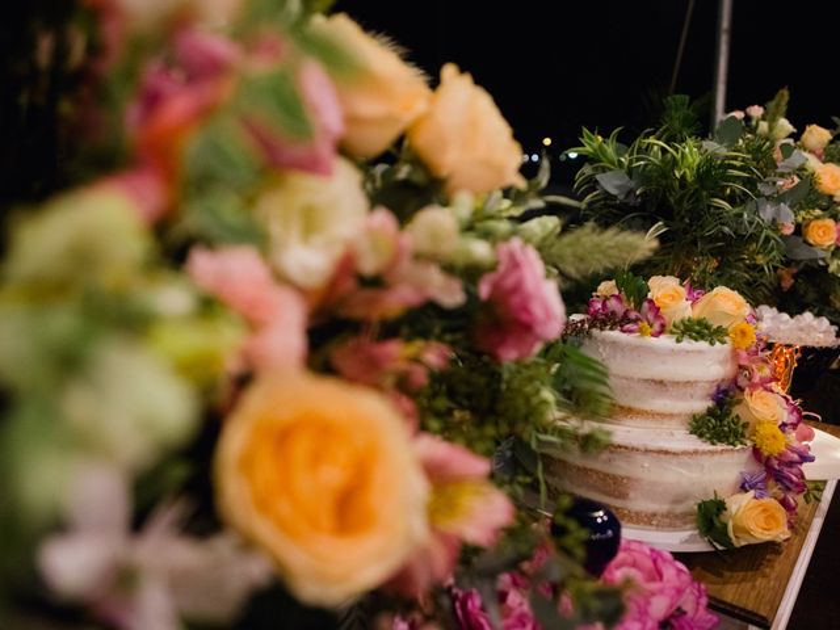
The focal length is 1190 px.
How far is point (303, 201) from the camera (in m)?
0.690
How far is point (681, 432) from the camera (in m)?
1.290
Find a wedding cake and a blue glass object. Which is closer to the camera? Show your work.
Wedding cake: pixel (680, 406), depth ≈ 129.4 cm
Blue glass object: pixel (597, 532), depth ≈ 93.6 cm
Comparison: 93.6 < 129.4
Closer to the camera: blue glass object
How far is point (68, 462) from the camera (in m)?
0.598
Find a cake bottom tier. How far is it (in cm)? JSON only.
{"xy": [652, 475], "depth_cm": 124.8}
